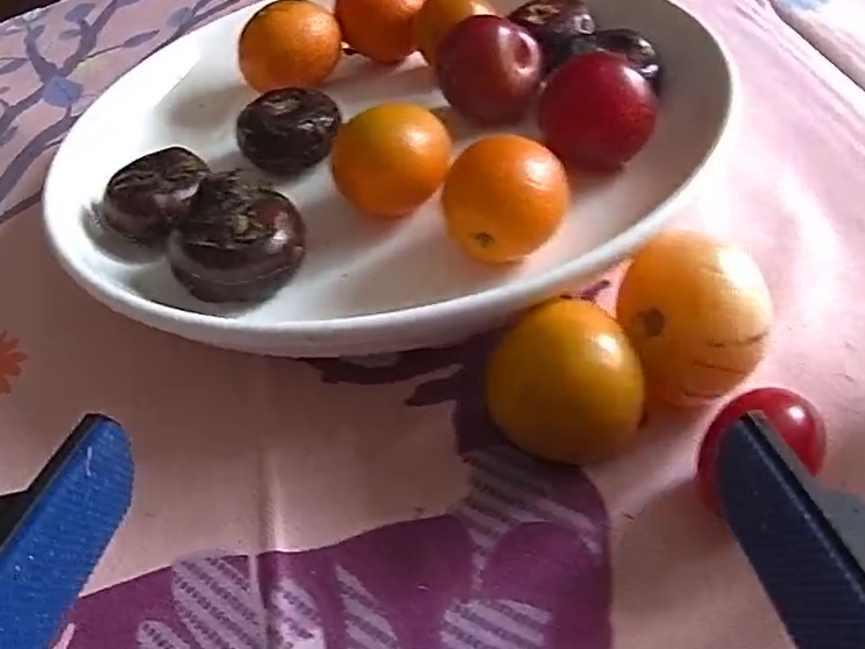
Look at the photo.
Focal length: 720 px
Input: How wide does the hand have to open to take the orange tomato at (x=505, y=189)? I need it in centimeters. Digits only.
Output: 3.6
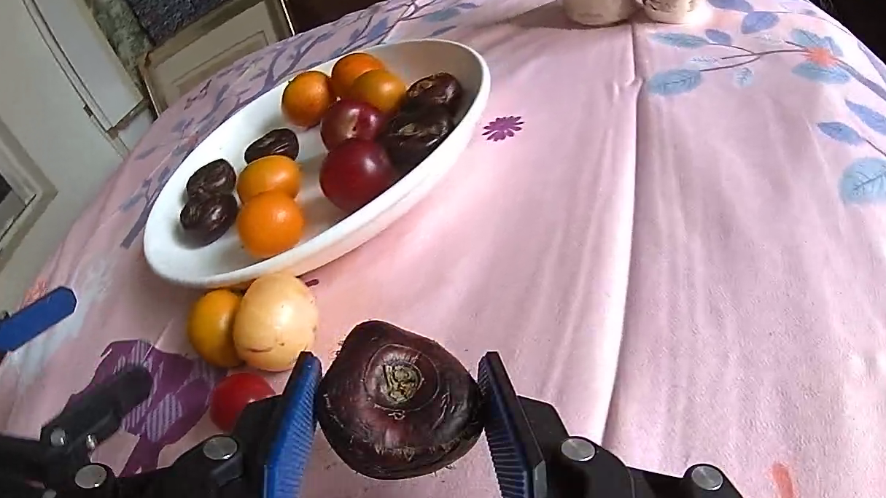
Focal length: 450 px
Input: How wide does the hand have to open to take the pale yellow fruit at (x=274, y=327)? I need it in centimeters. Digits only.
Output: 3.5
